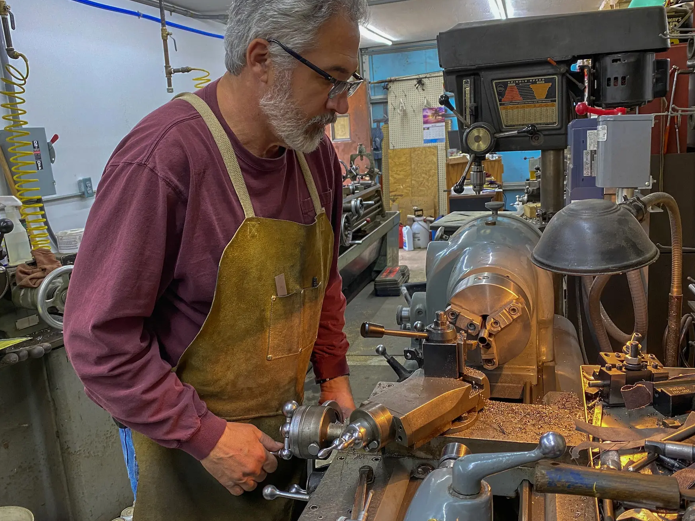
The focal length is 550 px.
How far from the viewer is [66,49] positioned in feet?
11.2

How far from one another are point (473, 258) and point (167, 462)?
0.81m

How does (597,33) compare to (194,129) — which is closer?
(194,129)

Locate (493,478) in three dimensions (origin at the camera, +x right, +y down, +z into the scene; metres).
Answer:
(0.24, 0.36, 0.90)

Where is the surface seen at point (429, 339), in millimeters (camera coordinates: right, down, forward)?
(155, 148, 1026)

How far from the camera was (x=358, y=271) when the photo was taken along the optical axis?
442 cm

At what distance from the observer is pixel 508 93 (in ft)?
5.29

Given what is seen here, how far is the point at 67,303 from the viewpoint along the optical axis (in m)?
0.92

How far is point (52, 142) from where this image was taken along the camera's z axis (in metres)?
3.29

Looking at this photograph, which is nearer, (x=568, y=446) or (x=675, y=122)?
(x=568, y=446)

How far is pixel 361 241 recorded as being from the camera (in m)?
3.81

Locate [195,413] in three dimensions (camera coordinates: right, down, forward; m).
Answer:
(-0.27, 0.27, 0.97)

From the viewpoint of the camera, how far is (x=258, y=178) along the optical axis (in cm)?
106

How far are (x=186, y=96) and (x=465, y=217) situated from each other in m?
1.55

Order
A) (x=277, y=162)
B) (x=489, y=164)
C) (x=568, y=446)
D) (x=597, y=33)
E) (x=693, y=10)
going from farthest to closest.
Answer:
(x=489, y=164) > (x=693, y=10) > (x=597, y=33) > (x=277, y=162) > (x=568, y=446)

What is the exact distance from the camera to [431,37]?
677 centimetres

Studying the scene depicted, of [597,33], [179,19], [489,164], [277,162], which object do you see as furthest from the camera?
[489,164]

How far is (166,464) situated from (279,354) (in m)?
0.31

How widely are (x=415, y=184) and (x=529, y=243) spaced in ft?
18.8

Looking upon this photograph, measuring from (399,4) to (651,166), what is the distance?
3454 mm

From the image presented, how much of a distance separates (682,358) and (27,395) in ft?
7.90

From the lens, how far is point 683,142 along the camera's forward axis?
2.29 metres
